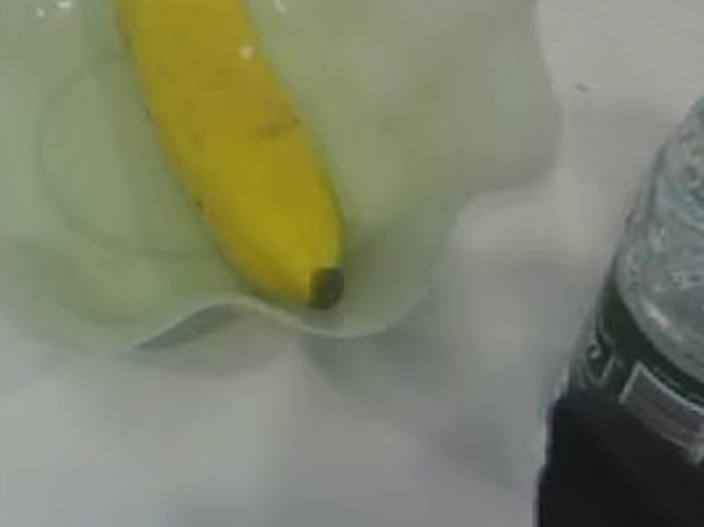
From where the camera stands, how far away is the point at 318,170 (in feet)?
1.16

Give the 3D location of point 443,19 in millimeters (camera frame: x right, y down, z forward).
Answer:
(28, -75, 400)

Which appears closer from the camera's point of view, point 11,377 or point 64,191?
point 11,377

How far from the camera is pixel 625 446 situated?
10.9cm

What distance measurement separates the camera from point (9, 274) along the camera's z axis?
350mm

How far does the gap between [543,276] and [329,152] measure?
7.5cm

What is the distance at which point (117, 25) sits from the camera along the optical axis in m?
0.42

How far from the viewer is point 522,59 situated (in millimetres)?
369

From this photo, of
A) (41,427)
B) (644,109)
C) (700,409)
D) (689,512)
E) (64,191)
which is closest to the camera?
(689,512)

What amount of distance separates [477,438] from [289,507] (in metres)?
0.05

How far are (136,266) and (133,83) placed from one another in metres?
0.07

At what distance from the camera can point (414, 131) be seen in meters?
0.40

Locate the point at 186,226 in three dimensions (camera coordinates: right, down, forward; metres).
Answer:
(-0.049, -0.011, 0.384)

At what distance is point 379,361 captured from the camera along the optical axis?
0.37m

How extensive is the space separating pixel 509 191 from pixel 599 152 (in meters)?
0.09

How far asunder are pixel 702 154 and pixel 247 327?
15.1cm

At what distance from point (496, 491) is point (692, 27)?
19.6 centimetres

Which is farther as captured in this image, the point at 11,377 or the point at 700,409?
the point at 11,377

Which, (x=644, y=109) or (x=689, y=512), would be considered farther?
(x=644, y=109)

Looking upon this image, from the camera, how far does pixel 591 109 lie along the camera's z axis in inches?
17.03

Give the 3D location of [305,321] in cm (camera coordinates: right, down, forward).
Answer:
(-1.1, 1.4, 31.9)

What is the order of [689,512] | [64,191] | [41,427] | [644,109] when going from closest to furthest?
[689,512]
[41,427]
[64,191]
[644,109]

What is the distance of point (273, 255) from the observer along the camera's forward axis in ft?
1.09
